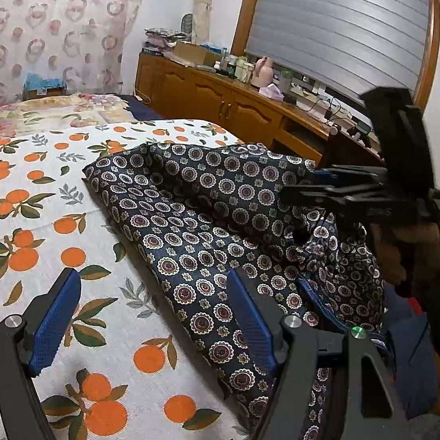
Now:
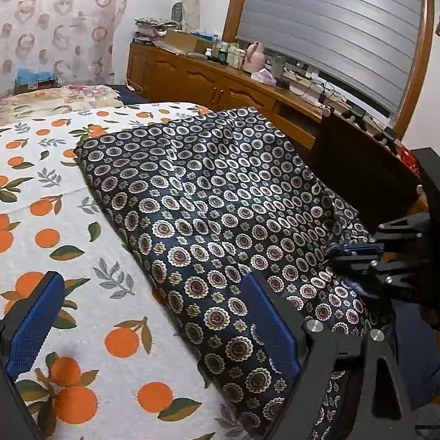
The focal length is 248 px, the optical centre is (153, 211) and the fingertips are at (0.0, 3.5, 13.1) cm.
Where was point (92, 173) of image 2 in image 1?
[110, 190]
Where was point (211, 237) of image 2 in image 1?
[220, 263]
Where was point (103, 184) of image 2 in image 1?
[121, 201]
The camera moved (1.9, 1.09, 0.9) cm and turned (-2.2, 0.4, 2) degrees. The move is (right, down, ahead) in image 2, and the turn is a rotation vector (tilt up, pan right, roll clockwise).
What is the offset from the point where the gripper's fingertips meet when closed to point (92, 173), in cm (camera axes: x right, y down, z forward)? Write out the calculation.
In image 1: (110, 190)
Lens distortion: too large to triangulate
Estimated depth ≈ 22.8 cm
Right of the camera ≈ -5.8 cm
Down from the camera ≈ -3.6 cm
From the fingertips = (right, down, depth) - fingertips = (-5.8, -3.6, 22.8) - (0.0, 3.5, 13.1) = (-5.8, -7.1, 9.7) cm
Between the fingers? no
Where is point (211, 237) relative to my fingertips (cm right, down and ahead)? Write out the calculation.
In image 1: (220, 263)
Lens distortion: too large to triangulate
Estimated depth ≈ 19.4 cm
Right of the camera = (x - centre x) × depth / focal length = (211 - 153) × 19.4 / 248 = 4.5 cm
Down from the camera = (y - centre y) × depth / focal length = (237 - 211) × 19.4 / 248 = 2.0 cm
From the fingertips = (right, down, depth) - fingertips = (4.5, 2.0, 19.4) - (0.0, 3.5, 13.1) = (4.5, -1.5, 6.3) cm
Between the fingers? no
